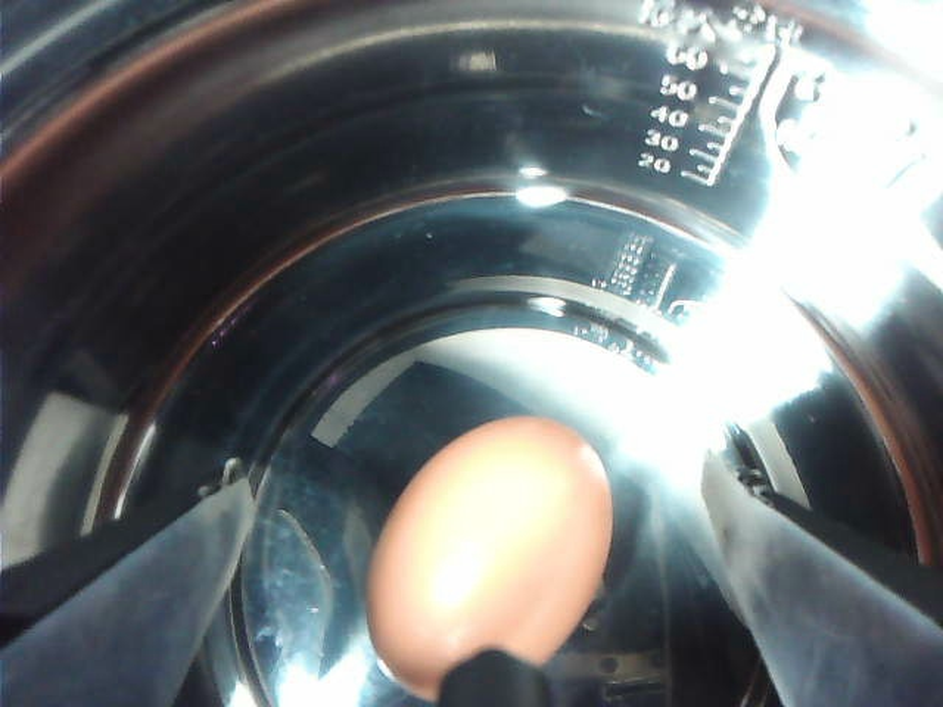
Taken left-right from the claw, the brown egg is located 2 mm right.
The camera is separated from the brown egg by 112 mm.
